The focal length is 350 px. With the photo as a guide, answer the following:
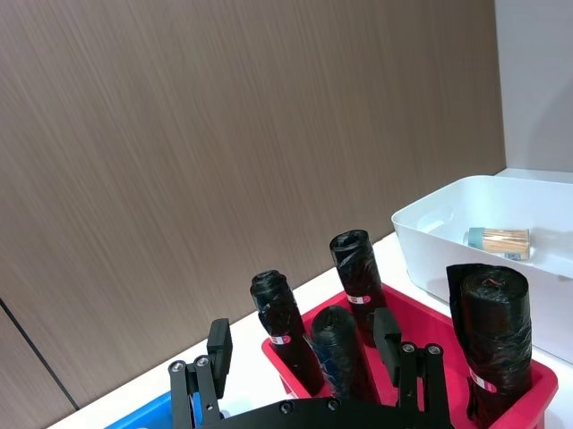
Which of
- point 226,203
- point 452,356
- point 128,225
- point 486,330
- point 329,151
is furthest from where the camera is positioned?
point 329,151

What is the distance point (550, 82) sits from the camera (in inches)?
28.17

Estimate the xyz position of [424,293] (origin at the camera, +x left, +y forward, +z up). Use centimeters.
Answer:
(-20.5, 52.5, -12.5)

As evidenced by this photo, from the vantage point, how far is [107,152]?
0.48m

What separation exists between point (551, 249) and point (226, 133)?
518 millimetres

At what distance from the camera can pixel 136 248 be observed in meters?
0.51

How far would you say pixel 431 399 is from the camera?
0.14m

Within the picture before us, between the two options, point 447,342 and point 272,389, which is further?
point 272,389

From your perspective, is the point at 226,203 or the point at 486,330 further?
the point at 226,203

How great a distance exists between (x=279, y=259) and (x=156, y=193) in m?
0.24

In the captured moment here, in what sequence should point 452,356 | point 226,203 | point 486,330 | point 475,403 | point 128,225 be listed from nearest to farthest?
1. point 486,330
2. point 475,403
3. point 452,356
4. point 128,225
5. point 226,203

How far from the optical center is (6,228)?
0.44 meters

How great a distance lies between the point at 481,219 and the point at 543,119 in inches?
13.55

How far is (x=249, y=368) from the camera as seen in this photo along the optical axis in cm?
49.5

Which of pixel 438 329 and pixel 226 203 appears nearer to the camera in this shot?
pixel 438 329

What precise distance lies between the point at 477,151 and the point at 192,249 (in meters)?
0.67

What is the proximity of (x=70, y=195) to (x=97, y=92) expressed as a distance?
14.1cm

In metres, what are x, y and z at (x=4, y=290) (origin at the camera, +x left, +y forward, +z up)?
(0.364, 0.449, -0.104)

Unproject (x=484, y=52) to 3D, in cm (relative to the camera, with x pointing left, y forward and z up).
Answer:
(-43.1, 76.5, 34.7)

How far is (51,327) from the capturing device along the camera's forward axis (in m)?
0.48

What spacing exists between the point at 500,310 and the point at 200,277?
431mm

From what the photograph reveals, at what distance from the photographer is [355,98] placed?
63.9cm

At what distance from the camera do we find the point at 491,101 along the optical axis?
801mm
